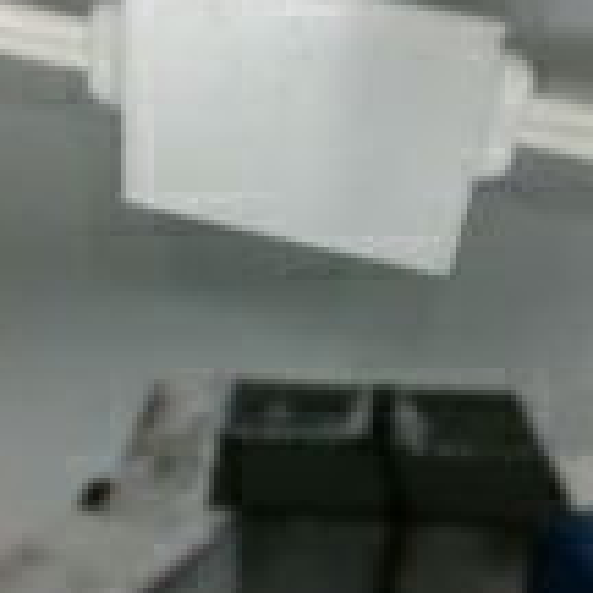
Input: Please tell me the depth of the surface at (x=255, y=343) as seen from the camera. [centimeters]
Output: 14.5 centimeters
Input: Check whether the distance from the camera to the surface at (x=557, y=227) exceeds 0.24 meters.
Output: No
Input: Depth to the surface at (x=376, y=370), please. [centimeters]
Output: 14.7 centimeters
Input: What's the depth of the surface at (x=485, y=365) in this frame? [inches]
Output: 5.7 inches
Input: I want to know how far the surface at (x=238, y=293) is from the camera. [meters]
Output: 0.141 meters
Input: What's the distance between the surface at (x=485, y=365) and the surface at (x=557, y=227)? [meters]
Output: 0.028 meters
